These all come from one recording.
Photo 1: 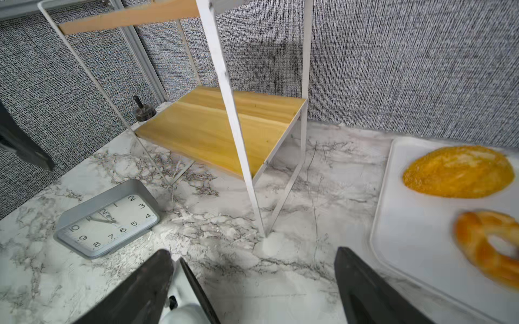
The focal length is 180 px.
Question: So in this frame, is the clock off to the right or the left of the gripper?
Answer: Left

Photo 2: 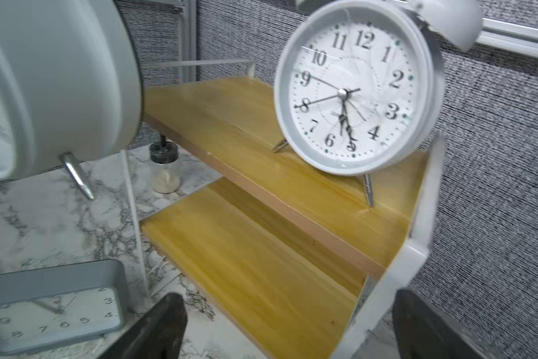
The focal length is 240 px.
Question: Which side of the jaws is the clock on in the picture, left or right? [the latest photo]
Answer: Left

